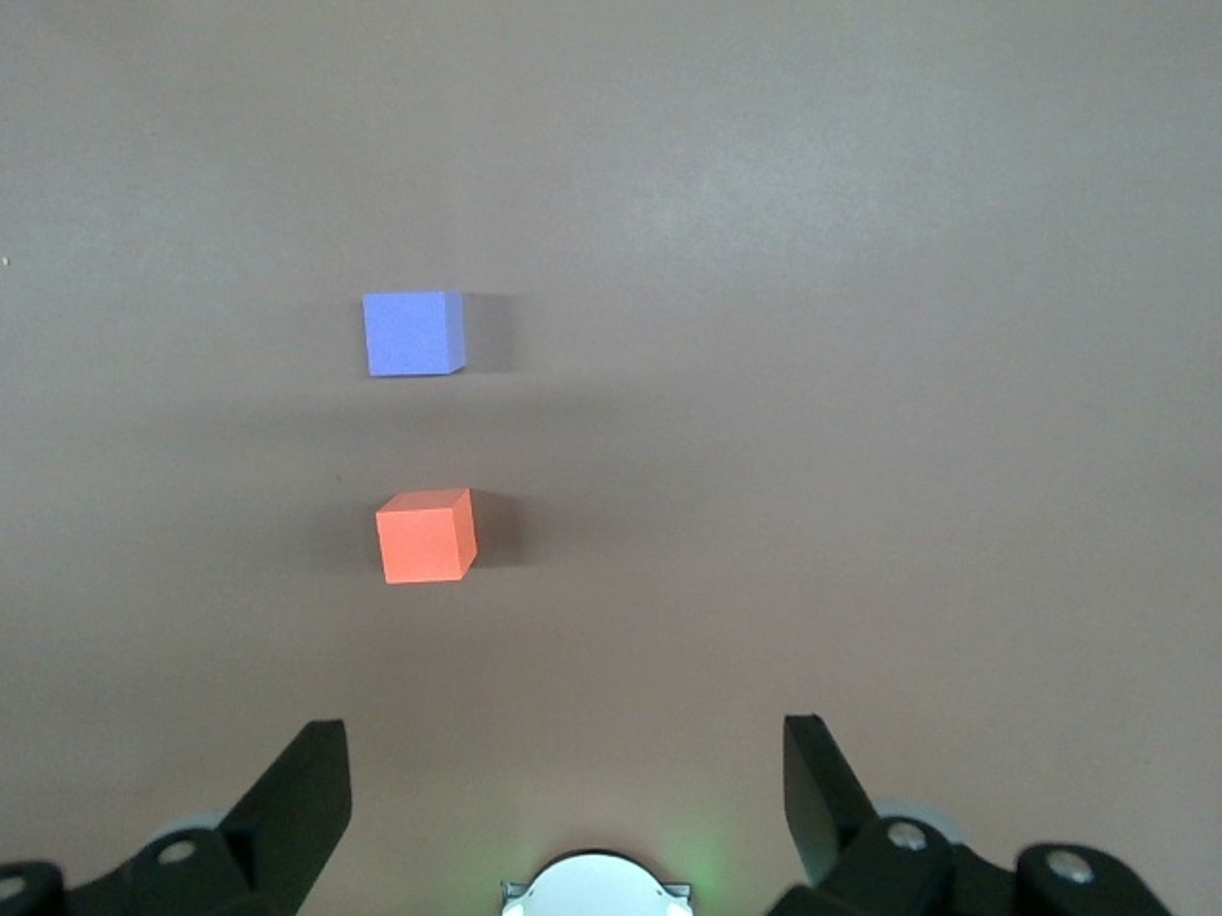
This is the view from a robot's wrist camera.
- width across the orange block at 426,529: 7.4cm
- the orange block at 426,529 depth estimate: 58.0cm
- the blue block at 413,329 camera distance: 54.1cm
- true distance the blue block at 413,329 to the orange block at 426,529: 15.6cm
